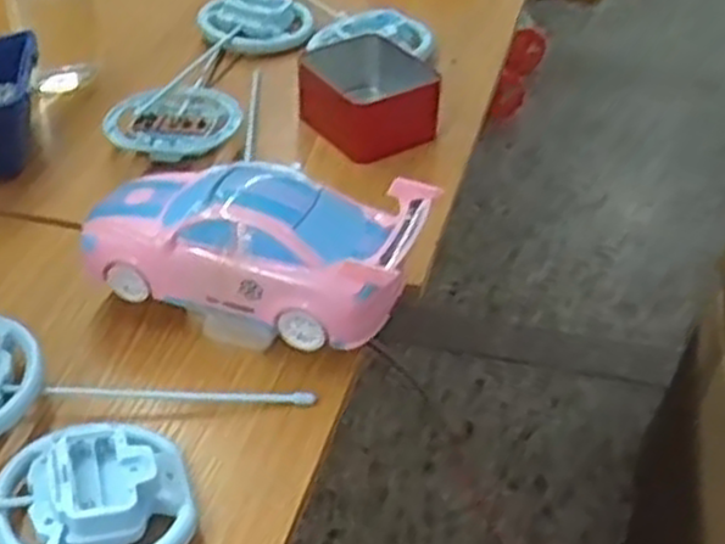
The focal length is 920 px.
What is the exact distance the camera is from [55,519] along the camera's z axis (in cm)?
41.2

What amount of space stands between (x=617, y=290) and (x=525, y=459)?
0.399m

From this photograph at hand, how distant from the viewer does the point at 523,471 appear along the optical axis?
1379 millimetres

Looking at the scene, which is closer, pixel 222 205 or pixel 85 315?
pixel 222 205

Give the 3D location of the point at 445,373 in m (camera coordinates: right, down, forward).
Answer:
(0.127, 0.162, 1.499)

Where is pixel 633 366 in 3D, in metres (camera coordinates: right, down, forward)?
(0.429, 0.157, 1.579)

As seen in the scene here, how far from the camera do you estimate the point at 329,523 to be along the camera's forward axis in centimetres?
130.7

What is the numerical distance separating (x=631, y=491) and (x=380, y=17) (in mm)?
853

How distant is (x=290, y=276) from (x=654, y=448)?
3.362 ft

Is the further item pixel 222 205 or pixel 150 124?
pixel 150 124

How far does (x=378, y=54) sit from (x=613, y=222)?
1.062 meters

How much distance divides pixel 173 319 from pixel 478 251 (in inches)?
45.14

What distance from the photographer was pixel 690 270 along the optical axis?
1646 mm

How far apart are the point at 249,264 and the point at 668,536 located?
997mm

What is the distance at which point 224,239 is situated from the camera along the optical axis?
1.627ft

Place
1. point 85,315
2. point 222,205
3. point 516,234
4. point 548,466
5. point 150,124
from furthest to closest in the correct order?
point 516,234 > point 548,466 > point 150,124 > point 85,315 > point 222,205

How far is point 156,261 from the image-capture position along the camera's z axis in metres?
0.510

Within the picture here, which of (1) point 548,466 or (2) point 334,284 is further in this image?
(1) point 548,466

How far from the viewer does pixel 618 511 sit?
132.5cm

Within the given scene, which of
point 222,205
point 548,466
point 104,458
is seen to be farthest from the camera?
point 548,466

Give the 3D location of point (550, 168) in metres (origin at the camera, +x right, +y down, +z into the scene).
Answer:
(0.345, -0.192, 1.846)

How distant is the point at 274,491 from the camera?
18.75 inches

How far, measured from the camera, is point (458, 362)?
152.7cm
